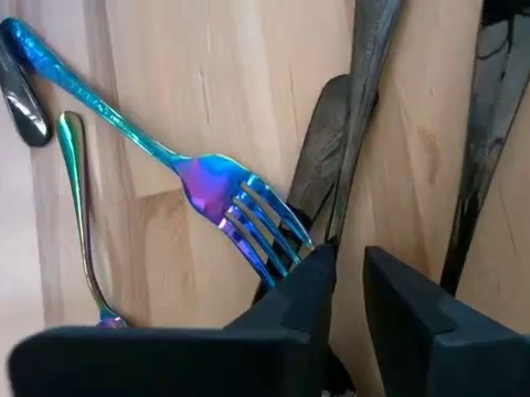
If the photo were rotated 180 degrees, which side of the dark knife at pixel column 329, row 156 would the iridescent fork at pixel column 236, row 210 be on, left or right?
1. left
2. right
2. right
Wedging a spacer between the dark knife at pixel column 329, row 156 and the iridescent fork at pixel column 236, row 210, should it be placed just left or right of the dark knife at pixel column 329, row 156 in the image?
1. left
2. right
1. left
